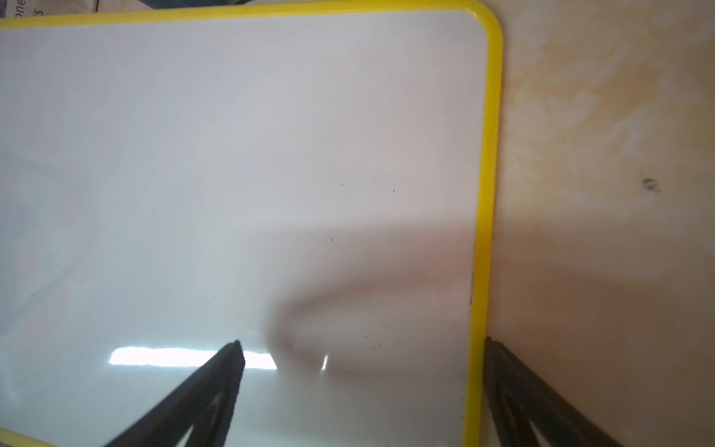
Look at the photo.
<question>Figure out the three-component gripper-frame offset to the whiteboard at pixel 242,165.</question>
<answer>Left: 54 millimeters, up: 57 millimeters, forward: 51 millimeters</answer>
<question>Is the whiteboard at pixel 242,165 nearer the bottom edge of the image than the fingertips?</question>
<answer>No</answer>
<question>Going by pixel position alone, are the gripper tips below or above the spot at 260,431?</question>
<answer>Above</answer>
